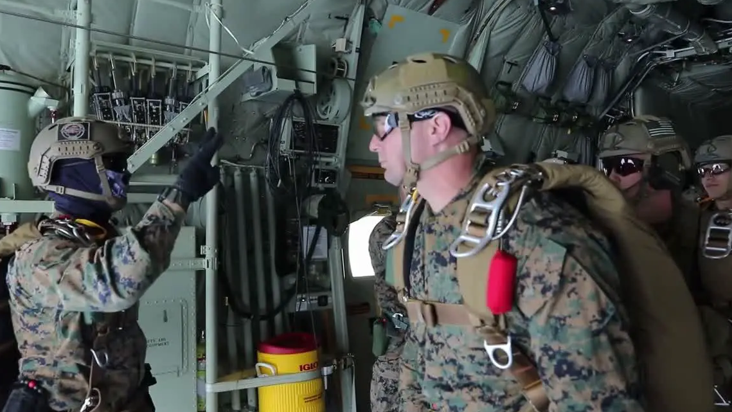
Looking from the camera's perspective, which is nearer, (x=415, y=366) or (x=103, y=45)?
(x=415, y=366)

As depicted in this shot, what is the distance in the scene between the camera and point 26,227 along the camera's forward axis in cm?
217

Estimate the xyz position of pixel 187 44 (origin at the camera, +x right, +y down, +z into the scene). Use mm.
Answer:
(-1290, -1173, 3933)

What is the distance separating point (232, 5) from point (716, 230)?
3.27m

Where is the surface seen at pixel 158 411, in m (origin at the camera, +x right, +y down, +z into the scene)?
(-1.32, 1.31, 3.44)

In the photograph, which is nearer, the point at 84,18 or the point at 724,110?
the point at 84,18

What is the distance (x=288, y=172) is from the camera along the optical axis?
14.0 feet

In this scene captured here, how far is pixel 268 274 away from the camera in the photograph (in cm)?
426

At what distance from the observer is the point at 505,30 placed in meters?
5.03

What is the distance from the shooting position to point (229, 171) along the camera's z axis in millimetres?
4146

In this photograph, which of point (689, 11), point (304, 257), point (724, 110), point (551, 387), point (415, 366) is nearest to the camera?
point (551, 387)

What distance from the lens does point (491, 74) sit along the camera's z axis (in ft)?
17.6

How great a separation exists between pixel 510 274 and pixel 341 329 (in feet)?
9.96

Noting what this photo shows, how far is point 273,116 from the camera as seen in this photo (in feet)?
13.8

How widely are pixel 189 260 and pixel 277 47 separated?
169cm

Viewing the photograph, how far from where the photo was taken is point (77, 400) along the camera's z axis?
6.81ft

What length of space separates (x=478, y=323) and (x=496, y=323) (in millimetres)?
46

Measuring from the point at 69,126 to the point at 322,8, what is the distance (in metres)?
2.36

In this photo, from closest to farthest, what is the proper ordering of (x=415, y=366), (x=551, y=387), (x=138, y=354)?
(x=551, y=387), (x=415, y=366), (x=138, y=354)

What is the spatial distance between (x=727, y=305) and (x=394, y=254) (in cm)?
168

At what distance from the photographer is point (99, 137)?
2.25 metres

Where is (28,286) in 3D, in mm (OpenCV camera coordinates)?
(-1250, 300, 1998)

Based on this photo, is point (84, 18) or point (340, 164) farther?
point (340, 164)
